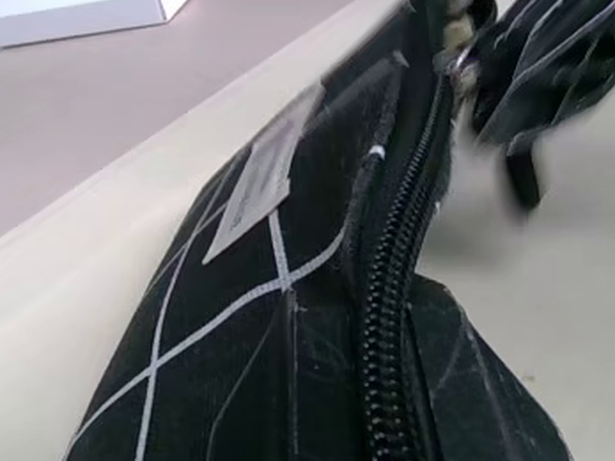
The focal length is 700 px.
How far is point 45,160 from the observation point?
13.97 inches

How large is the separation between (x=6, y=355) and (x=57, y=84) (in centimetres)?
29.7

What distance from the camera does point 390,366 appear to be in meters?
0.069

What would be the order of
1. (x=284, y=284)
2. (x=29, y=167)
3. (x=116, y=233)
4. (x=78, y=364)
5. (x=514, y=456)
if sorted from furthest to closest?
1. (x=29, y=167)
2. (x=116, y=233)
3. (x=78, y=364)
4. (x=284, y=284)
5. (x=514, y=456)

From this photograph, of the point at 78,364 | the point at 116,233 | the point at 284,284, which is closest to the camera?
the point at 284,284

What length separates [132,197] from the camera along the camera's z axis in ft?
0.974

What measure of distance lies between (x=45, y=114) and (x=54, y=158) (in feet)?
0.259

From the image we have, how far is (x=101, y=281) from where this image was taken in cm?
24.4

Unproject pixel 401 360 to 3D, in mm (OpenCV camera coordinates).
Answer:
(9, 13, 69)

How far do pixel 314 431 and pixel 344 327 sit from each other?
0.013m

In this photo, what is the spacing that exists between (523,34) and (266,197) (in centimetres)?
7.1

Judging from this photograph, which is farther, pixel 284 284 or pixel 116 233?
pixel 116 233

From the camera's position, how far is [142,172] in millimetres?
316

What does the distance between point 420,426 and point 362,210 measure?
3.9 centimetres

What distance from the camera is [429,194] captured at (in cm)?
9.8

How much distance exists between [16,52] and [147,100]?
23.2cm

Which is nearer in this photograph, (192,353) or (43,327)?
(192,353)

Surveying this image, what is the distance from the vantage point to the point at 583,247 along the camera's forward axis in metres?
0.206

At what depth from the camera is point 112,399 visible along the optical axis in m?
0.156

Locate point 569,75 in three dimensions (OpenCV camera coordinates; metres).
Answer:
(0.062, -0.037, 0.167)

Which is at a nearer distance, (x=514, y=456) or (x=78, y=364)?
(x=514, y=456)

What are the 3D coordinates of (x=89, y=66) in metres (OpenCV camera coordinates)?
(-0.153, -0.116, 0.493)

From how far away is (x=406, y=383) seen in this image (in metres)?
0.067
